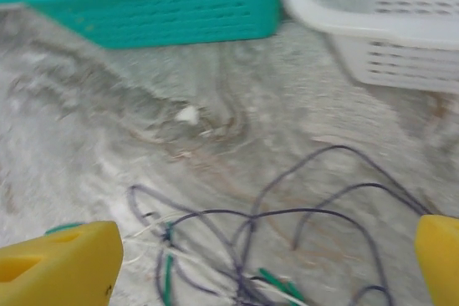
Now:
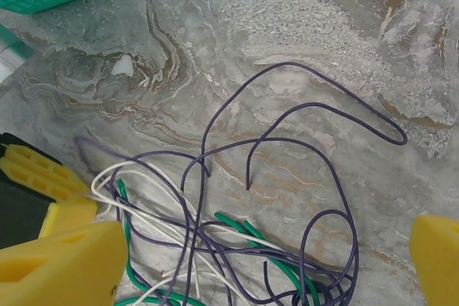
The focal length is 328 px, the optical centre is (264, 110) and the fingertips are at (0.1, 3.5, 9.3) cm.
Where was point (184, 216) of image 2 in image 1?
[227, 265]
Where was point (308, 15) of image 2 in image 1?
[364, 107]
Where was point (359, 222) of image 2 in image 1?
[394, 303]
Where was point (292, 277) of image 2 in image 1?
out of view
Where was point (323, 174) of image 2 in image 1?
[364, 250]
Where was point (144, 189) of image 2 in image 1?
[192, 232]
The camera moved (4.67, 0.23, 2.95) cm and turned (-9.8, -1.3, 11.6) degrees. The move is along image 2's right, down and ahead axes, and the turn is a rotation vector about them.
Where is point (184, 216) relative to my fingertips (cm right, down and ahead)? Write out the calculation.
Match in image 1: (227, 265)
Lens distortion: small
With the camera's turn undone = (227, 265) rotated by (9.8, 1.3, -11.6) degrees = (261, 204)
Parallax in x = 261 - 184 = 77 px
Pixels from centre = 261 - 264 = -3 px
Depth = (focal length * move right - pixels from centre * move ahead) / parallax = (328 * 4.67 - (-3) * 2.95) / 77 = (1531.76 - (-8.85)) / 77 = 1540.61 / 77 = 20.0 cm
Right of the camera = (x - centre x) * depth / focal length = (184 - 264) * 20.0 / 328 = -4.9 cm
Down from the camera = (y - centre y) * depth / focal length = (216 - 110) * 20.0 / 328 = 6.5 cm
From the fingertips = (right, down, depth) - fingertips = (-4.9, 6.5, 20.0) - (0.1, 3.5, 9.3) = (-5.0, 3.0, 10.7) cm
If I closed now, would that point be between the fingertips? no
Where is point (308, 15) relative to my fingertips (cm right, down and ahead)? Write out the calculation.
Match in image 1: (364, 107)
Lens distortion: small
With the camera's turn undone = (364, 107) rotated by (9.8, 1.3, -11.6) degrees = (366, 29)
Parallax in x = 366 - 308 = 58 px
Pixels from centre = 366 - 264 = 102 px
Depth = (focal length * move right - pixels from centre * move ahead) / parallax = (328 * 4.67 - 102 * 2.95) / 58 = (1531.76 - 300.9) / 58 = 1230.86 / 58 = 21.2 cm
Right of the camera = (x - centre x) * depth / focal length = (308 - 264) * 21.2 / 328 = 2.8 cm
Down from the camera = (y - centre y) * depth / focal length = (15 - 110) * 21.2 / 328 = -6.1 cm
From the fingertips = (right, down, depth) - fingertips = (2.8, -6.1, 21.2) - (0.1, 3.5, 9.3) = (2.7, -9.6, 11.9) cm
If I closed now, would that point be between the fingertips? no
